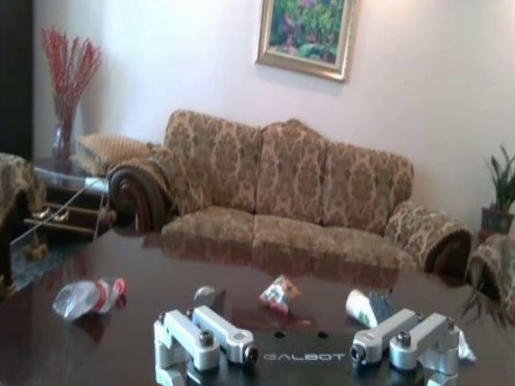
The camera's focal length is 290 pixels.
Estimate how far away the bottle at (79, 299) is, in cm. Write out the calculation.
Physical size ≈ 18.6 cm
Edge pixels: (52, 306), (126, 289)
Size in pixels = √((126 - 52)² + (306 - 289)²) = 76 px
Depth = focal length · physical size / size in pixels = 290 · 18.6 / 76 = 71.0 cm
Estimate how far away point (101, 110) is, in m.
2.511
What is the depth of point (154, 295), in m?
0.868
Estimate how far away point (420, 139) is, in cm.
278.3
